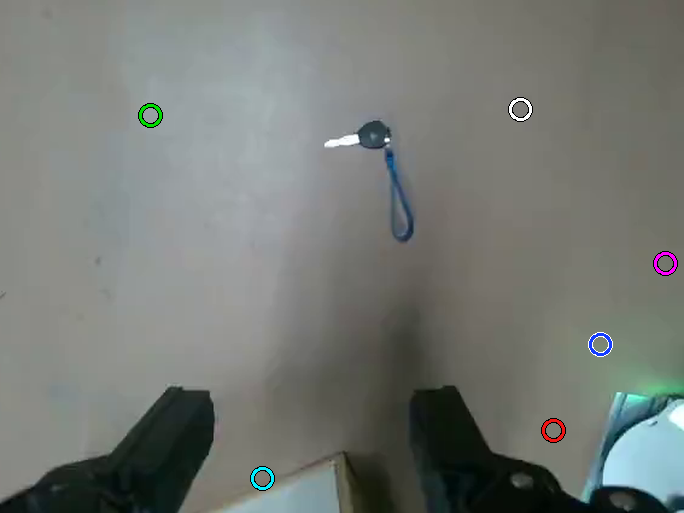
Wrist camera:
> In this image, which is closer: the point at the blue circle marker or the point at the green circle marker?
The point at the green circle marker.
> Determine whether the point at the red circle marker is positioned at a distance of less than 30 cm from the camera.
No.
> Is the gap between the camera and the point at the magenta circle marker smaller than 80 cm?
Yes.
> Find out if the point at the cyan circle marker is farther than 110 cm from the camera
No.
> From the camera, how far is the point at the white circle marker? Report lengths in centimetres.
48.8 cm.
